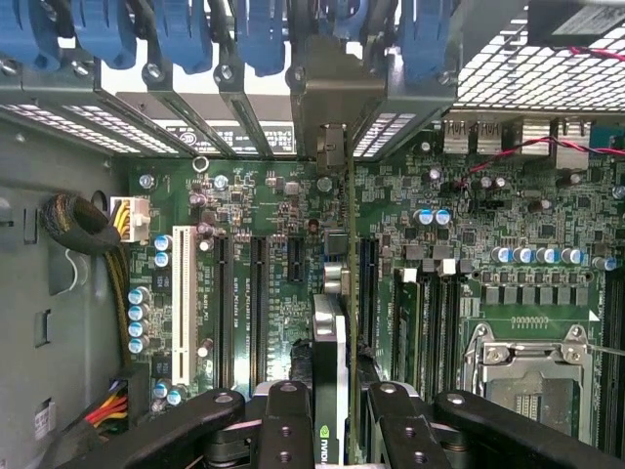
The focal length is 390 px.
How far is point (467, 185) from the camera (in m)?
0.198
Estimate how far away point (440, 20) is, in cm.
9.3
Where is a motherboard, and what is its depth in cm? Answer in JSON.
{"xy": [484, 273], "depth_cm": 22.0}
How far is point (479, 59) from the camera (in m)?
0.128
